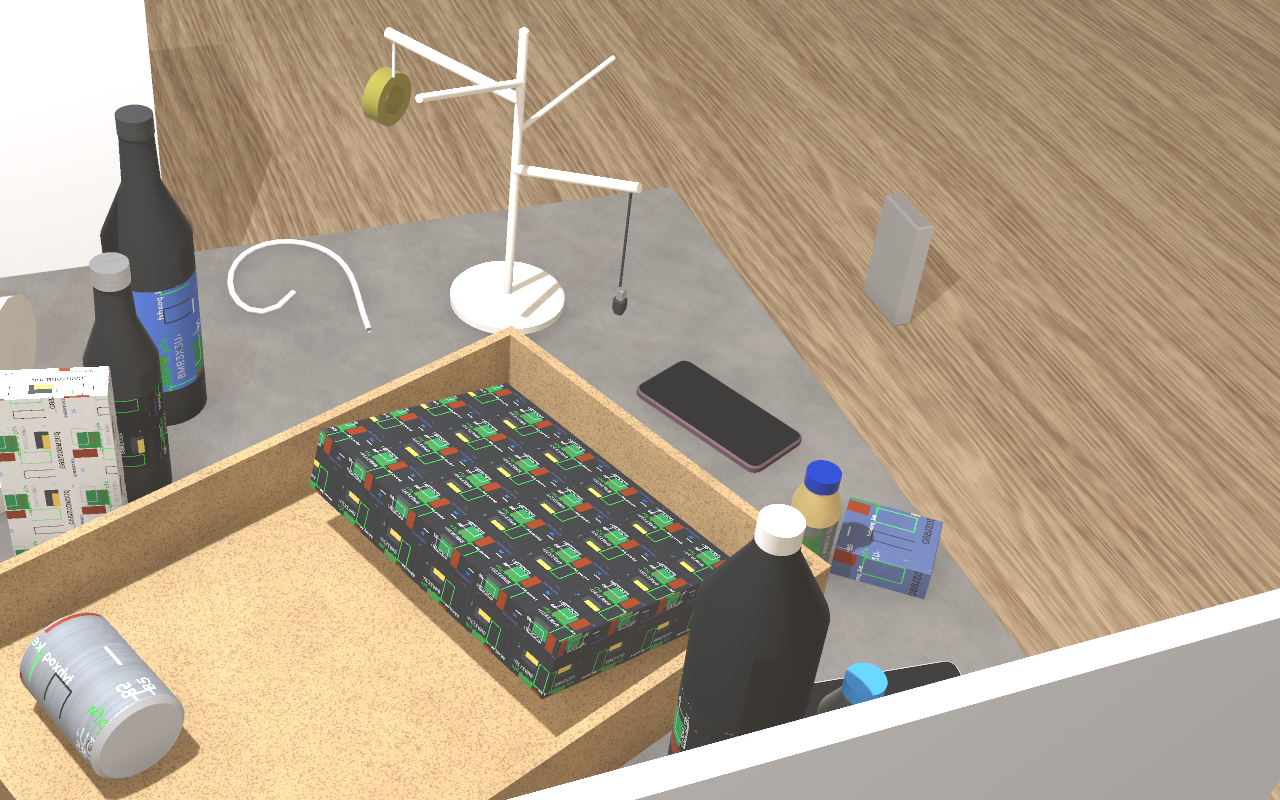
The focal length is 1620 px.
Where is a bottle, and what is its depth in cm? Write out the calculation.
Position in the image: (752, 638)
Edges: (691, 623), (822, 647)
Size in pixels = sqrt((822 - 691)^2 + (647 - 623)^2) = 133 px
True size ≈ 8.5 cm
Depth = focal length * true size / size in pixels = 1620 * 8.5 / 133 = 103.5 cm
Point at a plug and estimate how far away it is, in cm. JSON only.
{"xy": [620, 301], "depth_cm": 157.6}
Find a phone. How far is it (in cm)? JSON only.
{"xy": [719, 416], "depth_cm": 155.0}
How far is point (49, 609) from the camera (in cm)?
126.9
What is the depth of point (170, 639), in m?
1.274
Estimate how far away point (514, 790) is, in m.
1.122
